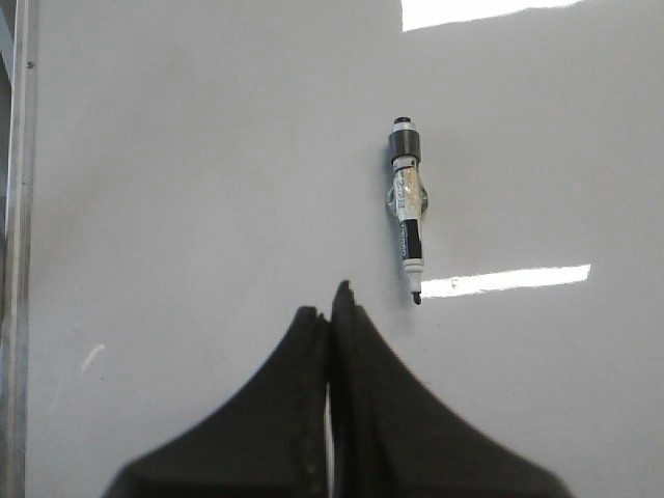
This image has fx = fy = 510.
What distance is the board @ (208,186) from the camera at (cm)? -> 40.2 centimeters
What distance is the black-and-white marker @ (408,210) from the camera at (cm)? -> 35.5 centimeters
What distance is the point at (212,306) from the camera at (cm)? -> 38.1 centimeters
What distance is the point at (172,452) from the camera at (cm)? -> 6.0 centimeters
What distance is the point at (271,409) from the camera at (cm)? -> 7.5 centimeters
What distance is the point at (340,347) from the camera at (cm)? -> 10.8 centimeters
